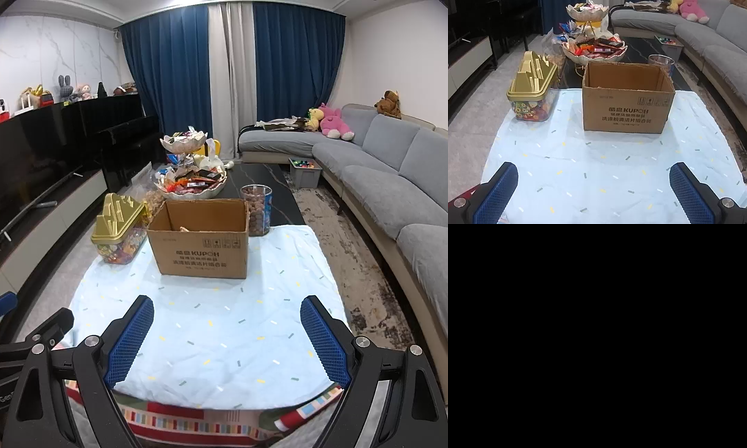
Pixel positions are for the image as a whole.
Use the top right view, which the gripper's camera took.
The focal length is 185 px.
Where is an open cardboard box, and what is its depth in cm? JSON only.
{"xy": [627, 99], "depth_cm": 45.1}
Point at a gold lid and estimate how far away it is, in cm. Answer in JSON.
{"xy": [532, 90], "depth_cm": 50.7}
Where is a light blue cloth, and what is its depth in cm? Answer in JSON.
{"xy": [595, 177], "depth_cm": 41.9}
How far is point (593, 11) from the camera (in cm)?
69.4
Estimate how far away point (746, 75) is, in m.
0.85
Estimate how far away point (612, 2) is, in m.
2.47
